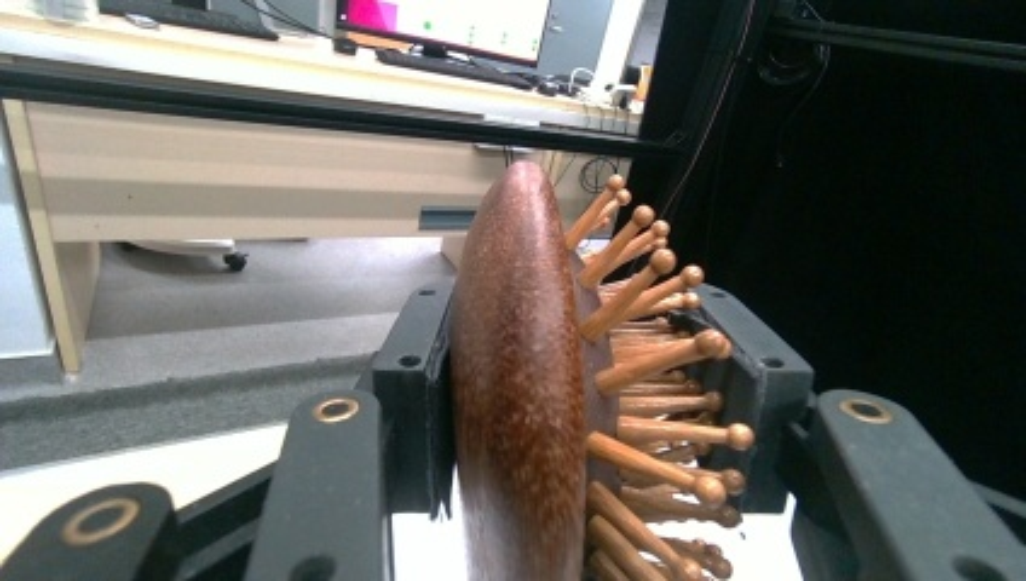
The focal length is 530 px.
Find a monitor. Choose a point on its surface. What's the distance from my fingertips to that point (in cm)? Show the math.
Where the fingertips would meet: pixel (558, 325), depth ~ 11.4 cm
Monitor: pixel (492, 30), depth ~ 155.3 cm
Forward = object depth - fingertip depth = 155.3 - 11.4 = 143.9 cm
Right of the fingertips ~ -7.4 cm
Down from the fingertips ~ -78.0 cm
Total distance = sqrt(forward**2 + right**2 + down**2) = sqrt(143.9**2 + (-7.4)**2 + (-78.0)**2) = 163.8 cm
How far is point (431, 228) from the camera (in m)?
1.458
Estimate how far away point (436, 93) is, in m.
1.244
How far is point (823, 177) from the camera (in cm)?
123.5
